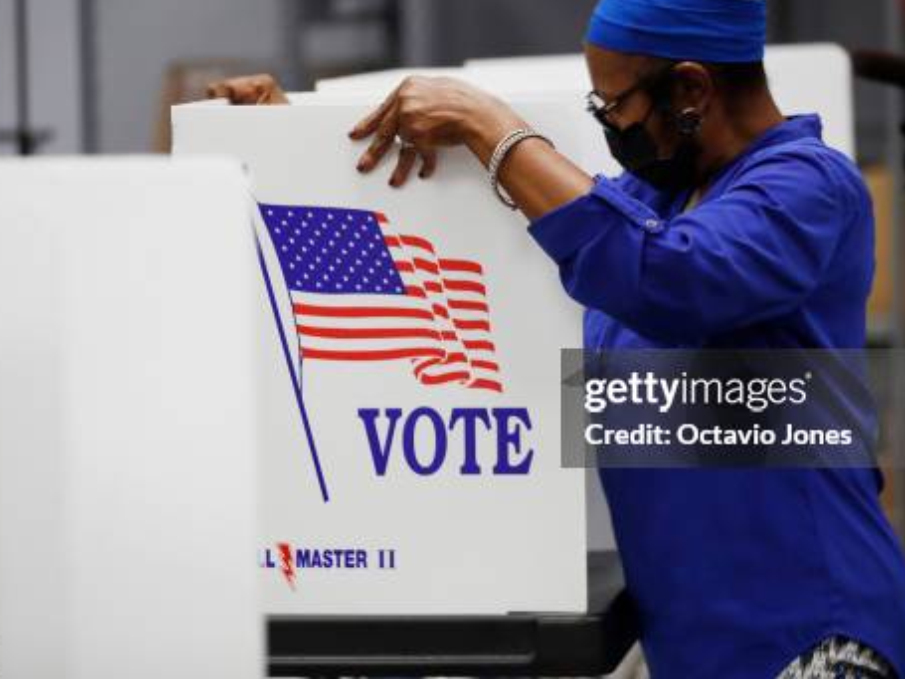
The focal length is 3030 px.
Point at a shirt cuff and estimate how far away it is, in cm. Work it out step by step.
Pixel: (589, 220)
Endpoints: (532, 235), (645, 204)
Span in the image = sqrt((645 - 532)^2 + (235 - 204)^2) = 117 px
Physical span: about 12.7 cm
Distance from the camera = focal length * physical span / span in the image = 3030 * 12.7 / 117 = 328.9 cm
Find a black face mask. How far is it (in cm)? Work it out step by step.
Pixel: (649, 160)
Endpoints: (605, 136), (695, 176)
Span in the image = sqrt((695 - 605)^2 + (176 - 136)^2) = 98 px
Physical span: about 11.4 cm
Distance from the camera = focal length * physical span / span in the image = 3030 * 11.4 / 98 = 352.5 cm
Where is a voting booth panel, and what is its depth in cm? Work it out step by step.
Pixel: (400, 379)
Endpoints: (313, 108), (476, 610)
Span in the image = sqrt((476 - 313)^2 + (610 - 108)^2) = 528 px
Physical span: about 58.5 cm
Distance from the camera = focal length * physical span / span in the image = 3030 * 58.5 / 528 = 335.7 cm
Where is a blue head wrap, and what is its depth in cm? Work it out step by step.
Pixel: (677, 18)
Endpoints: (595, 6), (762, 32)
Span in the image = sqrt((762 - 595)^2 + (32 - 6)^2) = 169 px
Physical span: about 19.1 cm
Distance from the camera = focal length * physical span / span in the image = 3030 * 19.1 / 169 = 342.4 cm
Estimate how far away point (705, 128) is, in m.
3.497
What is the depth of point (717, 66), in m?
3.468
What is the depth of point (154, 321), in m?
2.792
